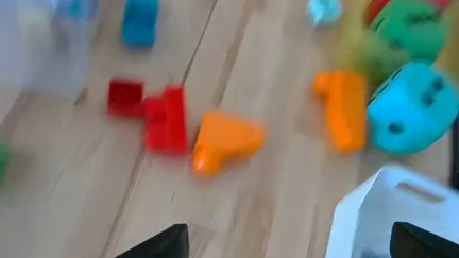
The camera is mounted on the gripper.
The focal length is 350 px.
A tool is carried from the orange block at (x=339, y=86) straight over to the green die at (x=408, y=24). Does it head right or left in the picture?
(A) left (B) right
B
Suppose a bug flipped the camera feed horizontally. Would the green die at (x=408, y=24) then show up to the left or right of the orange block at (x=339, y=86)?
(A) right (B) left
B
